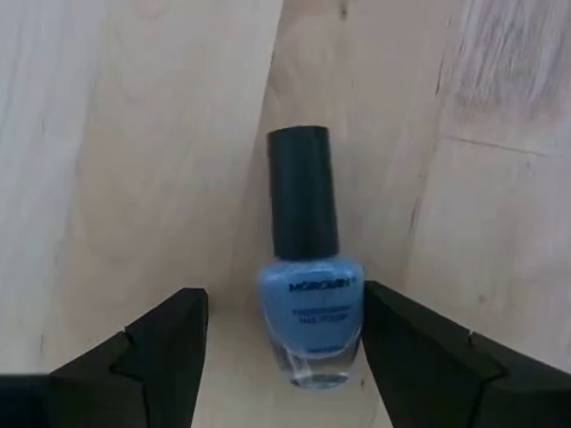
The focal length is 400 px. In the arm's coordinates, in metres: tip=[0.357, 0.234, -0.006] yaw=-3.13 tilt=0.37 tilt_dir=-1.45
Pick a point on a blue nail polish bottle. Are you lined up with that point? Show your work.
Blue nail polish bottle: at (310, 295)
Going straight down, the gripper lands at: (282, 295)
Offset right in the picture ≈ 0.006 m
Offset up in the picture ≈ 0.003 m
Picture right, in the arm's axes = (cos(yaw), sin(yaw)) = (cos(-3.13), sin(-3.13)) = (-1.000, -0.012)
Picture up, in the arm's axes = (-sin(yaw), cos(yaw)) = (0.012, -1.000)
Move = offset right · picture right + offset up · picture up = 0.006 · (-1.000, -0.012) + 0.003 · (0.012, -1.000) = (-0.006, -0.003) m
New position = tip + move = (0.357, 0.234) + (-0.006, -0.003) = (0.351, 0.231) m
Distance to move = √((-0.006)² + (-0.003)²) = 0.007 m
Lined up (within 0.02 m)? 0.007 < 0.02, so yes
